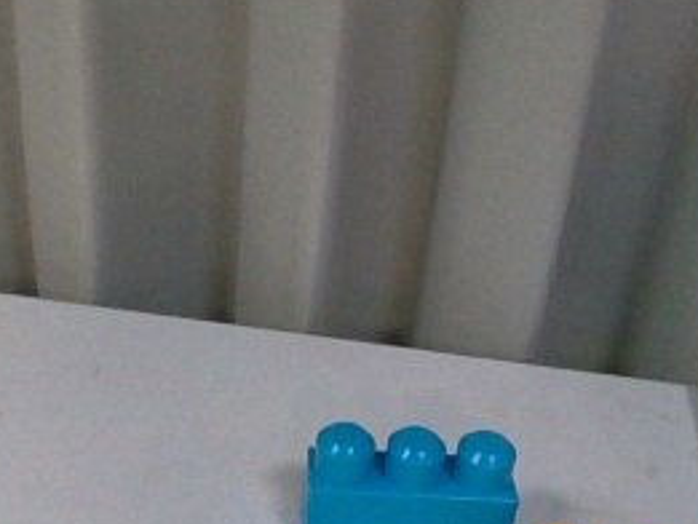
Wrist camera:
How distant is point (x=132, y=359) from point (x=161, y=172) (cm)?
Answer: 14.5 cm
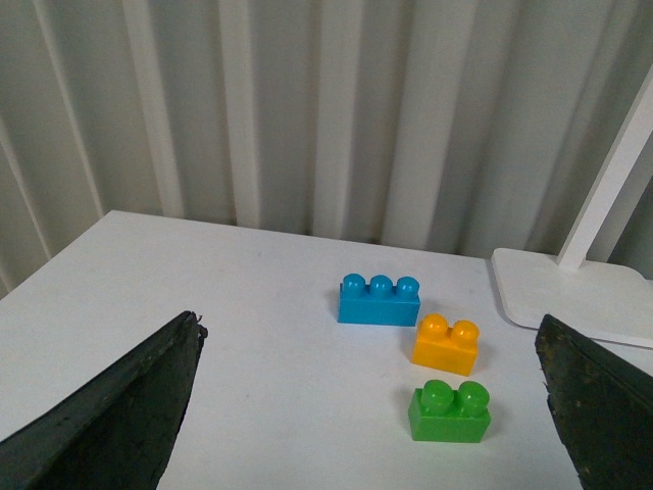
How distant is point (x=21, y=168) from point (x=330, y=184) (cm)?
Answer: 60.3 cm
